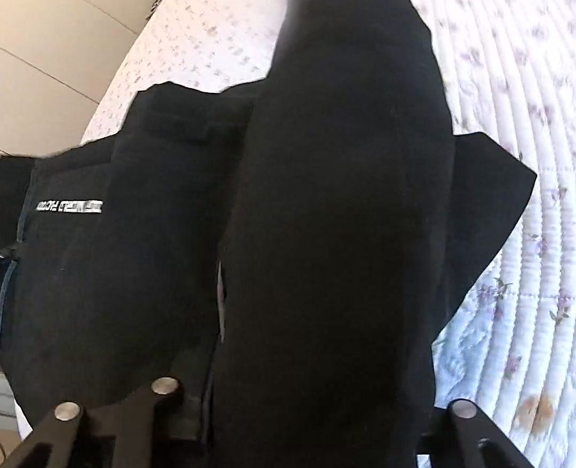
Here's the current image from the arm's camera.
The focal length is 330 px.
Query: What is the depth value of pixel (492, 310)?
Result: In camera coordinates, pixel (492, 310) has a depth of 12.5 cm.
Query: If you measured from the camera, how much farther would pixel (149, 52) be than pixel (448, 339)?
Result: Measured from the camera, pixel (149, 52) sits behind pixel (448, 339) by 48.2 cm.
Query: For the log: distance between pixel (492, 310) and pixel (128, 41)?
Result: Pixel (492, 310) and pixel (128, 41) sit about 175.4 cm from each other.
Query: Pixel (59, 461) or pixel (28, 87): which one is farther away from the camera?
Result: Depth comparison of pixel (59, 461) and pixel (28, 87): the farther is pixel (28, 87).
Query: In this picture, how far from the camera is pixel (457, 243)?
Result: Looking through the camera, pixel (457, 243) is about 13.6 cm away.
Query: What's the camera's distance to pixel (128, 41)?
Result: Pixel (128, 41) sits 128.8 cm from the camera.
